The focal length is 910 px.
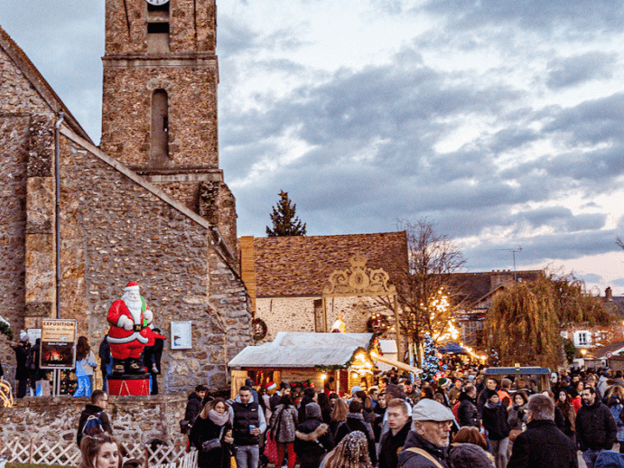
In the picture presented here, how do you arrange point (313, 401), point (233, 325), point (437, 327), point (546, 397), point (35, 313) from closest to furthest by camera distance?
point (546, 397) → point (313, 401) → point (35, 313) → point (233, 325) → point (437, 327)

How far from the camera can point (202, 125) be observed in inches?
1319

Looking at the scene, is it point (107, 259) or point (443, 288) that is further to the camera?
point (443, 288)

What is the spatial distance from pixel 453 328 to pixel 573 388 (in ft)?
77.1

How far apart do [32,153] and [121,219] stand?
127 inches

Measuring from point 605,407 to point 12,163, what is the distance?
17.3 m

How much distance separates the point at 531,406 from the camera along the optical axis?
24.9 ft

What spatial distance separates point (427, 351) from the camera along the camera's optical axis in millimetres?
39052

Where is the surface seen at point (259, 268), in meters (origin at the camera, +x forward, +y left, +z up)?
(56.53, 3.33, -2.09)

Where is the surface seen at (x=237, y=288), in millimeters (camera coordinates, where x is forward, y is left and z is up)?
(27864, 2305, -1636)

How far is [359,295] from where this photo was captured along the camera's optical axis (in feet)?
178

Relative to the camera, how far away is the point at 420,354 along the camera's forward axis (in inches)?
1930

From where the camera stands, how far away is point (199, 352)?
25.2m

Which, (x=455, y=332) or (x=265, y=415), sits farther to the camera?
(x=455, y=332)

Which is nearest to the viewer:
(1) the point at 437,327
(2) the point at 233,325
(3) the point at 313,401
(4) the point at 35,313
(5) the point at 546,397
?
(5) the point at 546,397

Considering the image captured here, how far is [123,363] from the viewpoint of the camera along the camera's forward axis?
18.1 metres

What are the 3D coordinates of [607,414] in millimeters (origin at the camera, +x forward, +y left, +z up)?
(10504, -3269, -1982)

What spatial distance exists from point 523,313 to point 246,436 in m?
37.2

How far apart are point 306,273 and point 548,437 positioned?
4830cm

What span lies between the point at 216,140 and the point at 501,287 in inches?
1010

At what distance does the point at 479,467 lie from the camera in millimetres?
4582

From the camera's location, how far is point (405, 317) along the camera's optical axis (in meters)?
52.8
